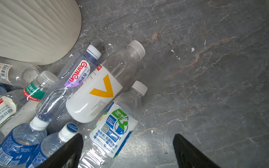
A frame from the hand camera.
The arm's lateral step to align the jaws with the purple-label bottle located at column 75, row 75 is 10.7 centimetres left.
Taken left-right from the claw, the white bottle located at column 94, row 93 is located 5.9 centimetres left.
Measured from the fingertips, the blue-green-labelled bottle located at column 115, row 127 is 7.3 centimetres away.
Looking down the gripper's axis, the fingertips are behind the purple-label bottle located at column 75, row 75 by 12.2 centimetres.
